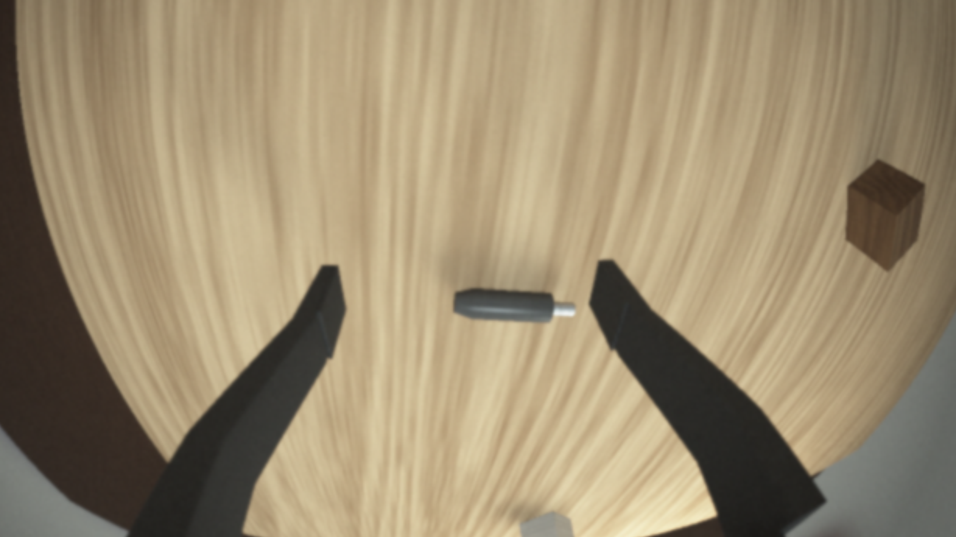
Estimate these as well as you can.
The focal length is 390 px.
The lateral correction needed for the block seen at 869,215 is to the right.
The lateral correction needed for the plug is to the right.
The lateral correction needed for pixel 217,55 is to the left.
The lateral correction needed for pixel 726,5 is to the right.
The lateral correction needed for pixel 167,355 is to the left.
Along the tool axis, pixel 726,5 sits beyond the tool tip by 19 millimetres.
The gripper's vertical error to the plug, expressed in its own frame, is 12 millimetres down.
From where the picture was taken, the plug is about 144 millimetres away.
